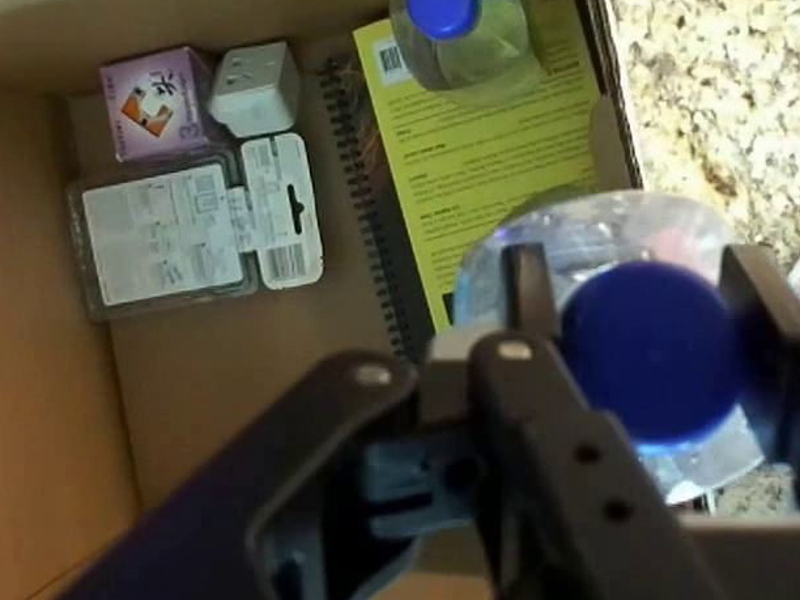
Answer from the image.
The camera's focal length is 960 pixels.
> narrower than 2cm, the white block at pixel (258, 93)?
no
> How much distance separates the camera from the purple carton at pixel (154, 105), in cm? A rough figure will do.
It's 60cm away.
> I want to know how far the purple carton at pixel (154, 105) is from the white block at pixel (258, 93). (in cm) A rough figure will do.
roughly 6cm
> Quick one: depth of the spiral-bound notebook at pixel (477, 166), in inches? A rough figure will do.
About 23in.
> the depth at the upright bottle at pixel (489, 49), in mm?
Maybe 443mm.
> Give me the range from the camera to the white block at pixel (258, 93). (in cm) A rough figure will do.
That's 59cm.
